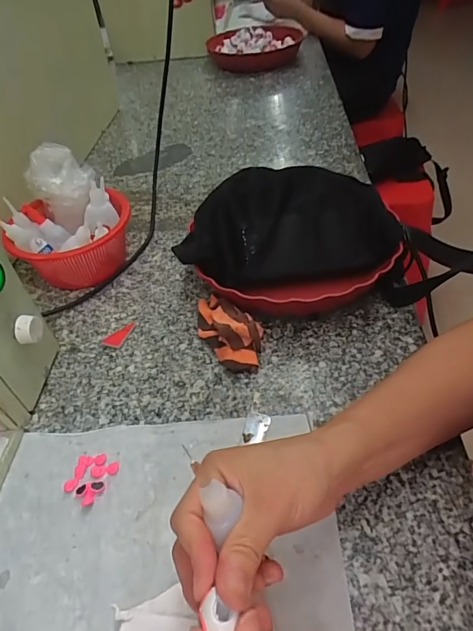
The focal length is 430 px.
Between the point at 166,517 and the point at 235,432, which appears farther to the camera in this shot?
the point at 235,432

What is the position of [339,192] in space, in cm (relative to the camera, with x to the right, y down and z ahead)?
(11.8, -14.2, 49.9)

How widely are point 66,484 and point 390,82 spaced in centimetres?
139.2

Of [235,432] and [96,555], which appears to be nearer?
[96,555]

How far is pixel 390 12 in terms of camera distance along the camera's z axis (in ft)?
3.888

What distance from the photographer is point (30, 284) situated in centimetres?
56.4

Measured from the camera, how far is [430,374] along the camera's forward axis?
33.9 centimetres

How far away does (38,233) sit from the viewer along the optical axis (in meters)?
0.523

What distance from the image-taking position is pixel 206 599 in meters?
0.213

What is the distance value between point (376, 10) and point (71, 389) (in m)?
1.287

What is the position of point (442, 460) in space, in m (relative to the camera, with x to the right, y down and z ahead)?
(0.169, 0.118, 0.355)

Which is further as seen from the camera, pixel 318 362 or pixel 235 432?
pixel 318 362

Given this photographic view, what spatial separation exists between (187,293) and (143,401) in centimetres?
15.5

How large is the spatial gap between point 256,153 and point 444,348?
1.734 ft

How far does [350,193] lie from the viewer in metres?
0.498

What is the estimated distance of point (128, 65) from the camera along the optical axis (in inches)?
46.67

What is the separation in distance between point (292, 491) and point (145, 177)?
24.59 inches

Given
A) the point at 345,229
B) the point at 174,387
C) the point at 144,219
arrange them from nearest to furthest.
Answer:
the point at 174,387 → the point at 345,229 → the point at 144,219

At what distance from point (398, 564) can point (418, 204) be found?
3.276 ft

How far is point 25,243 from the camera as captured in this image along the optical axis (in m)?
0.513

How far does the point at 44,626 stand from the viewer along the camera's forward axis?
29.8 cm

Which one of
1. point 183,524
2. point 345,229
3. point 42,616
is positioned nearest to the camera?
point 183,524

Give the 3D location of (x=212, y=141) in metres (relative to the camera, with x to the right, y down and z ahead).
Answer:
(-0.046, -0.329, 0.817)
